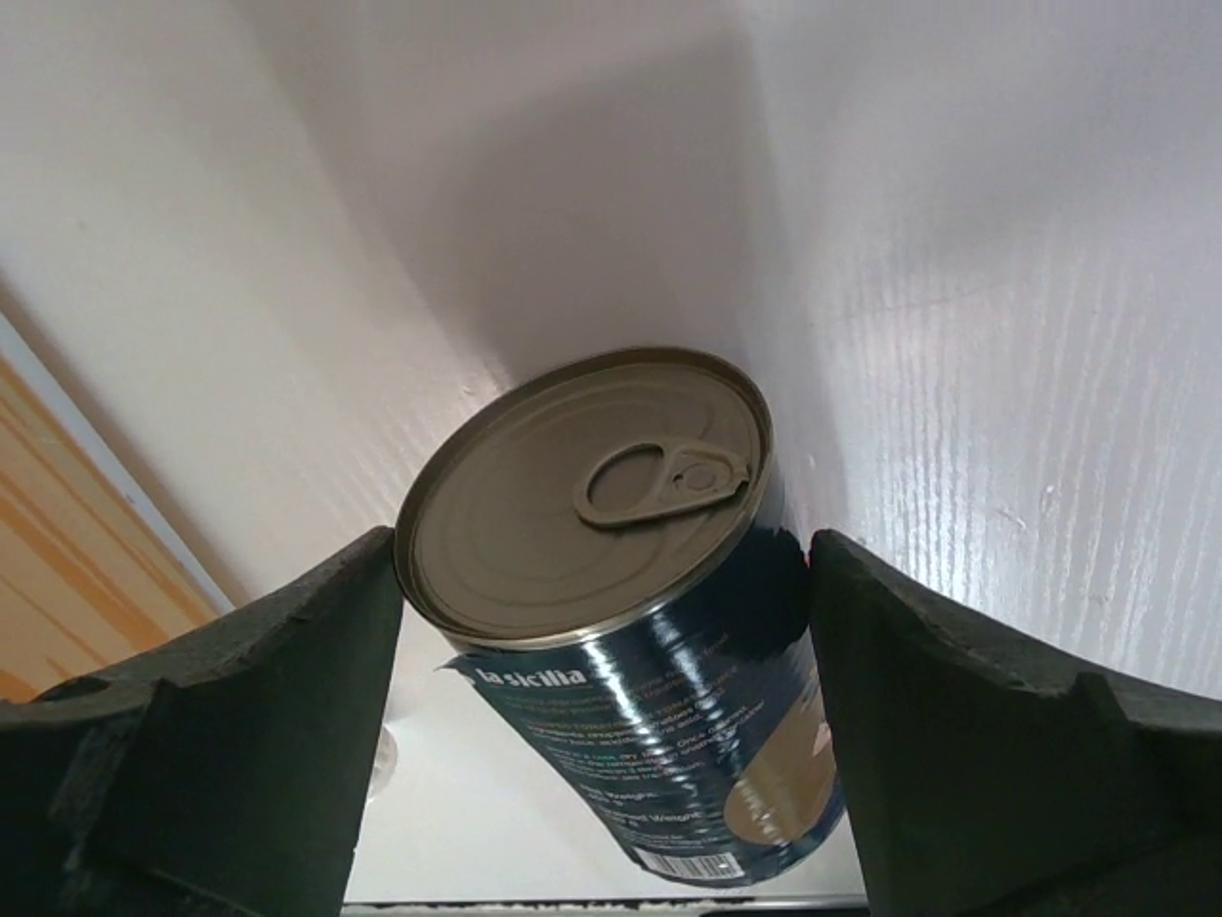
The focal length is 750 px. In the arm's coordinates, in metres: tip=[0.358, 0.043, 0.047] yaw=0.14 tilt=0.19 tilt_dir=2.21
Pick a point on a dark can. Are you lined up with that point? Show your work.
Dark can: pixel (600, 553)
Spot straight below the gripper: (607, 542)
Offset right in the picture ~ 0.001 m
Offset up in the picture ~ 0.020 m
Picture right, in the arm's axes = (cos(yaw), sin(yaw)) = (cos(0.14), sin(0.14)) = (0.990, 0.140)
Picture up, in the arm's axes = (-sin(yaw), cos(yaw)) = (-0.140, 0.990)
Move = offset right * picture right + offset up * picture up = 0.001 * (0.990, 0.140) + 0.020 * (-0.140, 0.990) = (-0.002, 0.020) m
Goal = tip + move = (0.358, 0.043) + (-0.002, 0.020) = (0.356, 0.063) m
Length of the move = sqrt((-0.002)**2 + 0.020**2) = 0.02010 m
Lined up (within 0.02 m)? 0.02010 >= 0.02, so no
